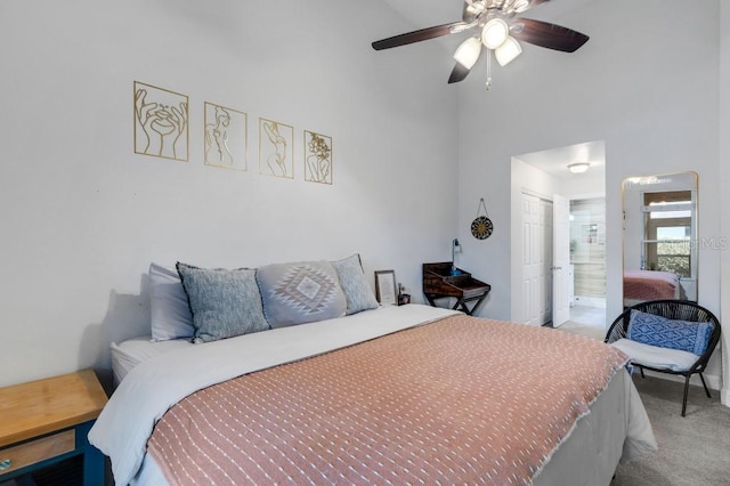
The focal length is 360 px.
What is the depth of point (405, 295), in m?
3.430
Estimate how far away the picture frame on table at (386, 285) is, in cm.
332.2
